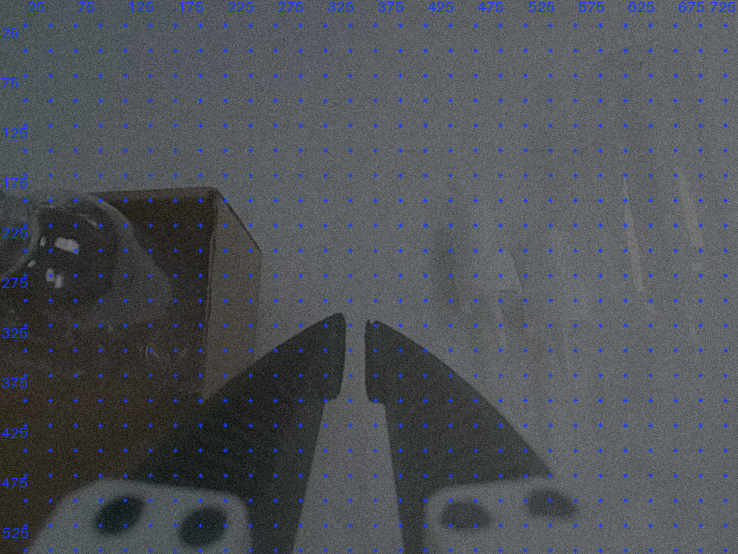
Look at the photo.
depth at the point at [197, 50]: 11 inches
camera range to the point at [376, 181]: 9 inches
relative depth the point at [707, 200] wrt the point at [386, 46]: -2 inches
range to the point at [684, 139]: 8 inches
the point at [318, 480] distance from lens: 7 inches
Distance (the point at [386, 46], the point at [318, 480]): 8 inches
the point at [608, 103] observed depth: 9 inches
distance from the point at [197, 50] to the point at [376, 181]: 5 inches
